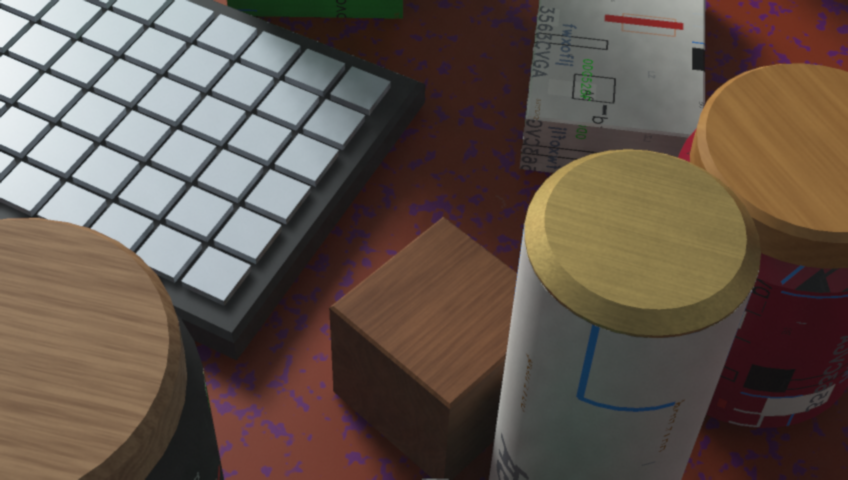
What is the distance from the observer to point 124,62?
49.0 cm

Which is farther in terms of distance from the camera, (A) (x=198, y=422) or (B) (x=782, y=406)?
(B) (x=782, y=406)

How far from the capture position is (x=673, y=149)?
1.531ft

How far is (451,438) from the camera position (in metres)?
0.384

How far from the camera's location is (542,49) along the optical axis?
0.484 meters

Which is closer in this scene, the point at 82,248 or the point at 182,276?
the point at 82,248

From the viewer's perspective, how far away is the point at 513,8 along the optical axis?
538 mm

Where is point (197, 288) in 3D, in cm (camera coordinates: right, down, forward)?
(-7.2, 1.5, 42.9)

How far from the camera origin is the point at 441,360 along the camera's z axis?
1.239 ft

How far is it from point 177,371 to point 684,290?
109 millimetres

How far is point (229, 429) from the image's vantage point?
41.7cm

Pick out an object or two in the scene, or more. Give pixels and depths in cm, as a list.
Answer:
- can (621, 318): 28.6 cm

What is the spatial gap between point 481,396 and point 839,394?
0.119 metres

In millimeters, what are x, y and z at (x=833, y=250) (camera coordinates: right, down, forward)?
(106, 3, 349)

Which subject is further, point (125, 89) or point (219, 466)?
point (125, 89)

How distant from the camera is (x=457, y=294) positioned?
39.2cm

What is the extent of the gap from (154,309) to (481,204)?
0.225 metres

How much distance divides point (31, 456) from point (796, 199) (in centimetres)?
20.7
